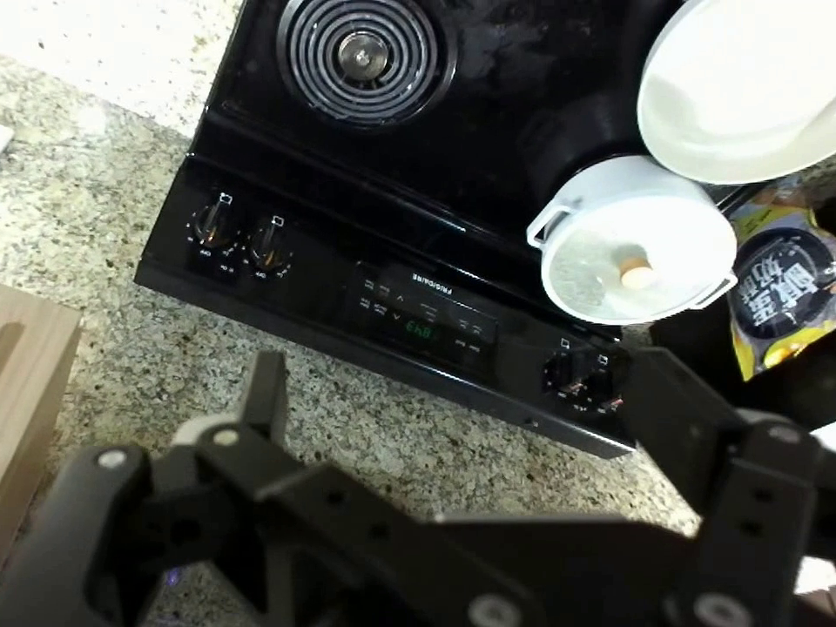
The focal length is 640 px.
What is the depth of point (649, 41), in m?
0.786
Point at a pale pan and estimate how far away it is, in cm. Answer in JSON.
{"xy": [686, 149], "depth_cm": 84.2}
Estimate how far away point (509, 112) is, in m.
0.886
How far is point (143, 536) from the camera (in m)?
0.108
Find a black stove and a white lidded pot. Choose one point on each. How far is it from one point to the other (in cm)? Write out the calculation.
Black stove: at (337, 287), depth ≈ 90.0 cm
White lidded pot: at (594, 260), depth ≈ 92.3 cm
Difference across the image ≈ 37.3 cm
Depth difference = 92.3 − 90.0 = 2.3 cm
Total distance = √(difference across the image² + depth difference²) = √(37.3² + 2.3²) = 37.4 cm
